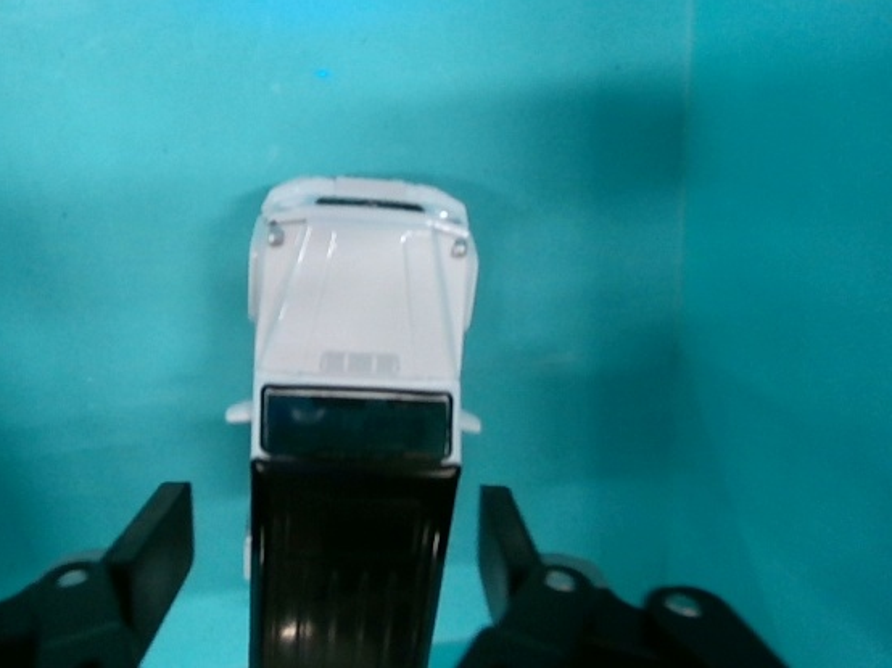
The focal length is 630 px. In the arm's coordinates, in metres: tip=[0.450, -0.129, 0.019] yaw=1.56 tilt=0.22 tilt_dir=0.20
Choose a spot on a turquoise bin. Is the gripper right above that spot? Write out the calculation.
Turquoise bin: at (643, 81)
Spot straight below the gripper: (339, 511)
Gap right in the image ≈ 0.078 m
Gap up in the image ≈ 0.107 m
Image right, in the arm's axes = (cos(yaw), sin(yaw)) = (cos(1.56), sin(1.56)) = (0.011, 1.000)
Image up, in the arm's axes = (-sin(yaw), cos(yaw)) = (-1.000, 0.011)
Move = gap right * image right + gap up * image up = 0.078 * (0.011, 1.000) + 0.107 * (-1.000, 0.011) = (-0.106, 0.079) m
Goal = tip + move = (0.450, -0.129) + (-0.106, 0.079) = (0.344, -0.050) m
Distance to move = sqrt((-0.106)^2 + 0.079^2) = 0.132 m
Lined up (within 0.02 m)? 0.132 >= 0.02, so no
